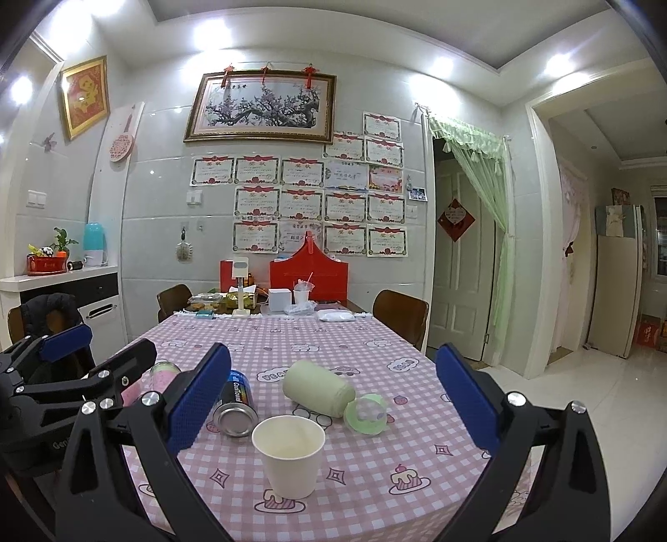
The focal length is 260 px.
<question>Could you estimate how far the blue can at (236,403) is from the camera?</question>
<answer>303 mm</answer>
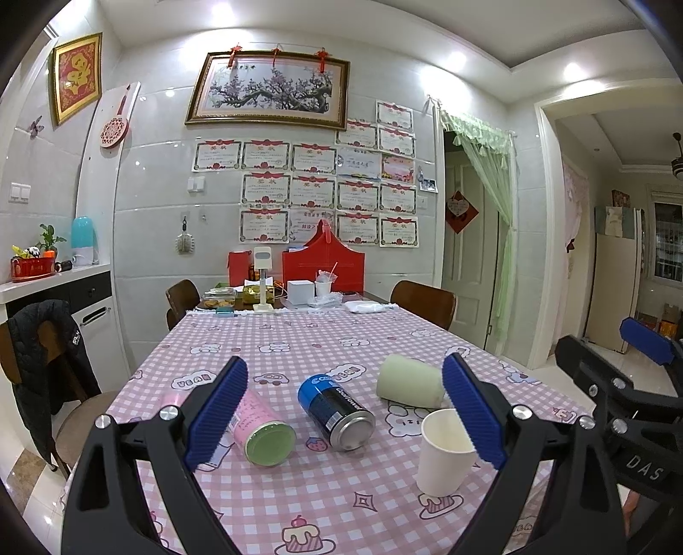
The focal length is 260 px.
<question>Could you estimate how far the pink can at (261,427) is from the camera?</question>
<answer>244 mm</answer>
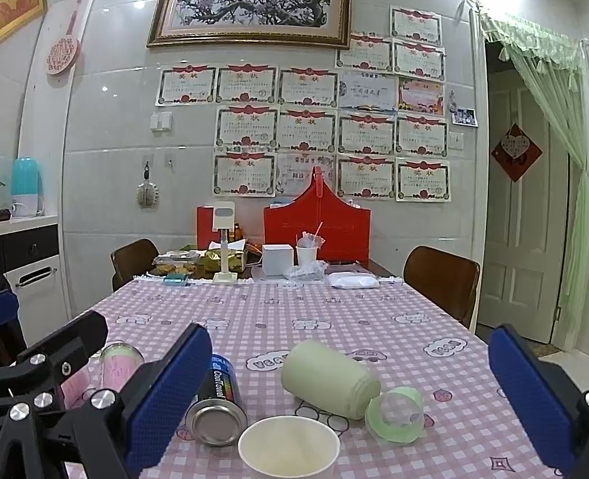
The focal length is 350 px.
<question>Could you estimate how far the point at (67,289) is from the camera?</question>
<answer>1530 mm</answer>
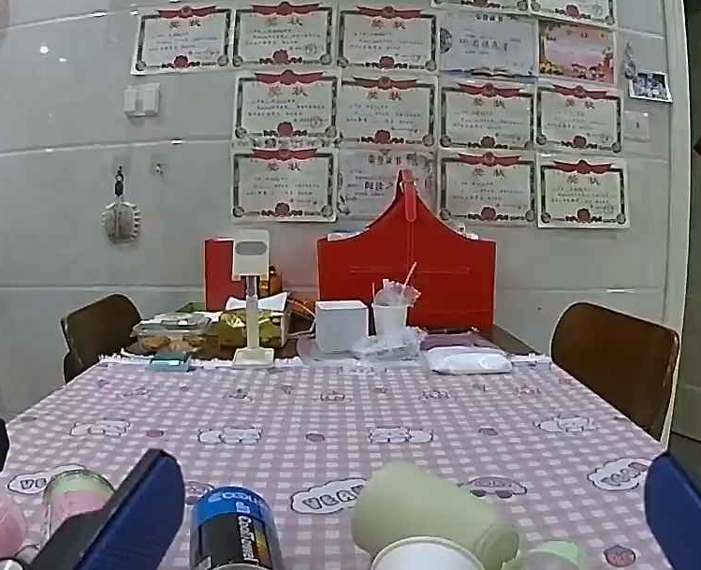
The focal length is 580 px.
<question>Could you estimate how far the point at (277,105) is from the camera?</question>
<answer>1482 mm</answer>
